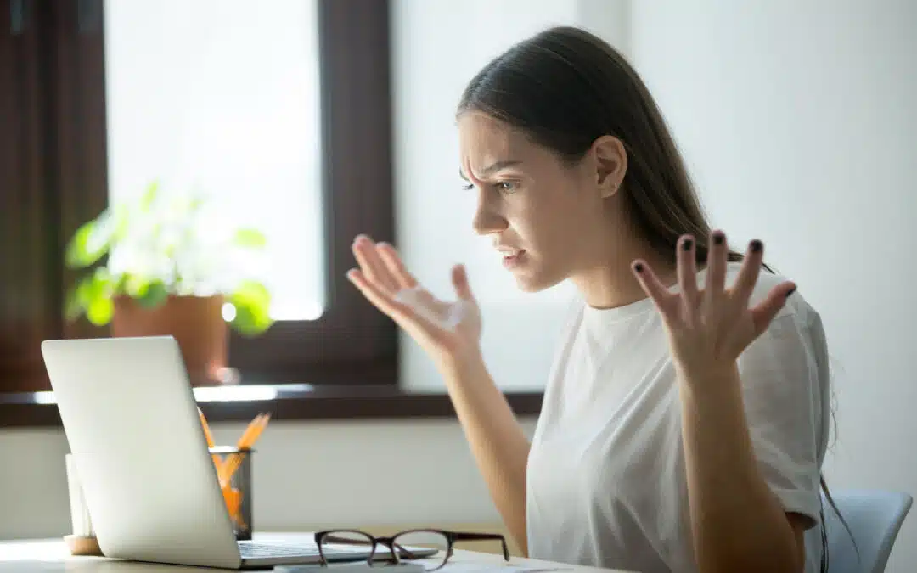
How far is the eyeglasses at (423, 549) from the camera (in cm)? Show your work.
Edge pixels: (318, 549), (509, 551)
Physical size ≈ 16.0 cm
Apparent size = √((509 − 318)² + (551 − 549)²) = 191 px
Focal length ≈ 2160 px
Depth = focal length × physical size ÷ apparent size = 2160 × 16.0 ÷ 191 = 180.9 cm
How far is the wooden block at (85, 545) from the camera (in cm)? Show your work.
Edge pixels: (64, 538), (102, 554)
Physical size ≈ 3.9 cm
Apparent size = √((102 − 64)² + (554 − 538)²) = 41 px
Depth = focal length × physical size ÷ apparent size = 2160 × 3.9 ÷ 41 = 205.5 cm
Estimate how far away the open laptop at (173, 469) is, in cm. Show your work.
Edge pixels: (43, 343), (316, 562)
Physical size ≈ 30.4 cm
Apparent size = √((316 − 43)² + (562 − 343)²) = 350 px
Depth = focal length × physical size ÷ apparent size = 2160 × 30.4 ÷ 350 = 187.6 cm
